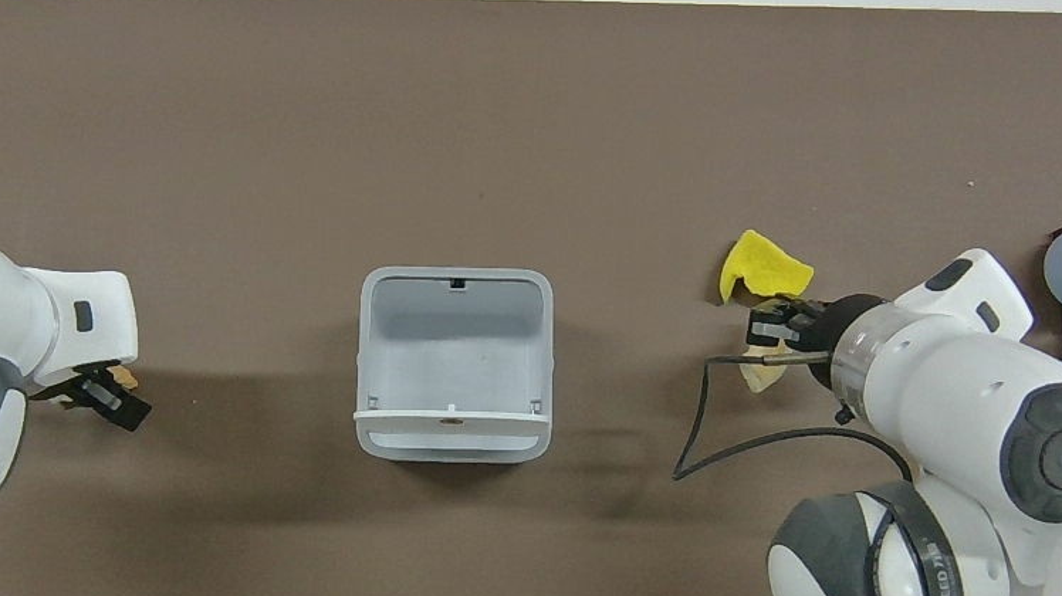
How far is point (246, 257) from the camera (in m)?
0.89
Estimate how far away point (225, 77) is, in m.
0.92
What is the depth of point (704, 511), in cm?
86.2
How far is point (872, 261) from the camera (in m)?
0.90
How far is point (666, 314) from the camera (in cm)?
88.9
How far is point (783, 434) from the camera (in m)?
0.87
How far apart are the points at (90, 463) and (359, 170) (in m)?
0.36
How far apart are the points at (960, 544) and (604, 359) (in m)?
0.39
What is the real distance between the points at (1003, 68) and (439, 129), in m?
0.54
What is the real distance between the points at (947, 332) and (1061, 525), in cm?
13.0
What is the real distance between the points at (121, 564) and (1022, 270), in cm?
85.7
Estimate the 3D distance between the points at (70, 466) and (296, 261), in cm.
26.9
